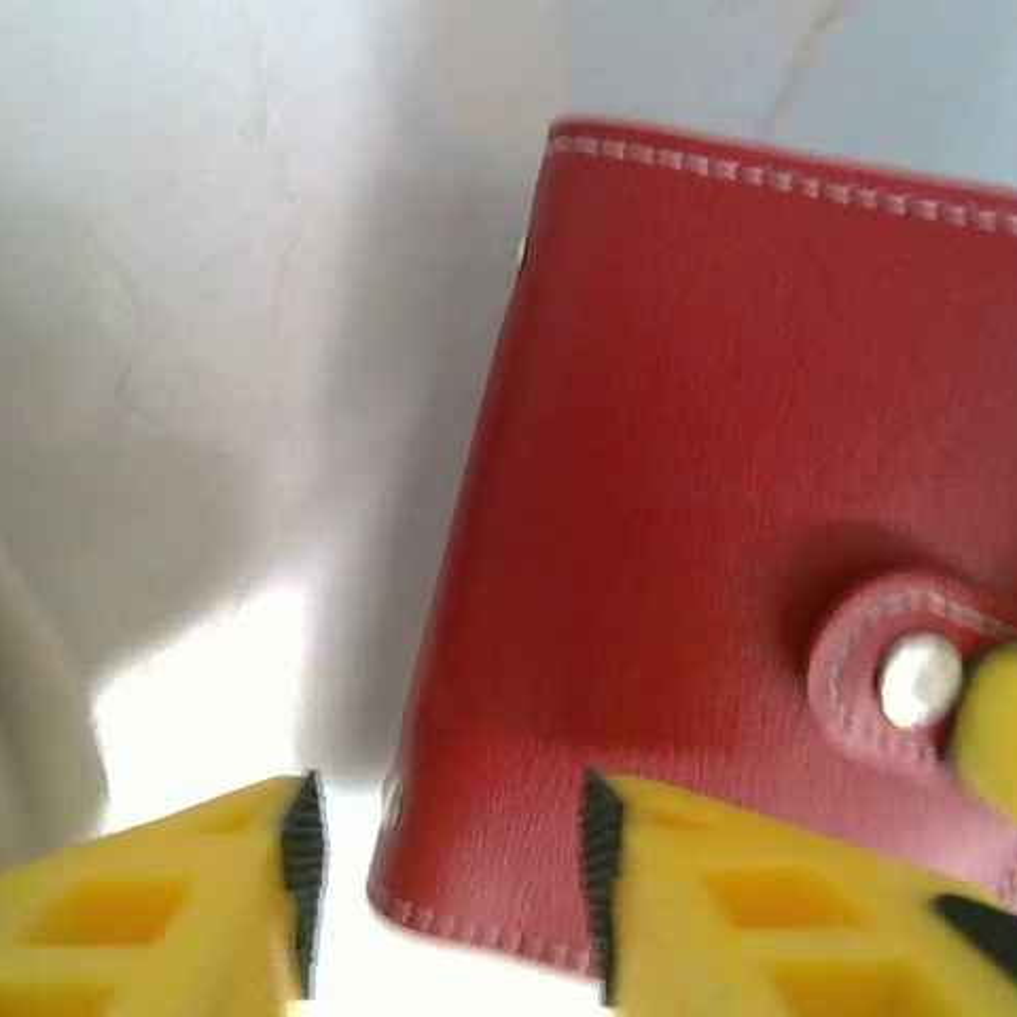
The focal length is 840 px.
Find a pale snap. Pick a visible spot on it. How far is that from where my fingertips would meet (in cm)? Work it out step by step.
Where the fingertips would meet: pixel (451, 817), depth ≈ 9.4 cm
Pale snap: pixel (914, 679), depth ≈ 9.0 cm
Forward = object depth - fingertip depth = 9.0 - 9.4 = -0.4 cm
Right of the fingertips ≈ 5.0 cm
Down from the fingertips ≈ -1.6 cm
Distance = sqrt(forward^2 + right^2 + down^2) = sqrt((-0.4)^2 + 5.0^2 + (-1.6)^2) = 5.3 cm
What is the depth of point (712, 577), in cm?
9.5
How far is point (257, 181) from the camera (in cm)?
10.2
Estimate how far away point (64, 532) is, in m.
0.100
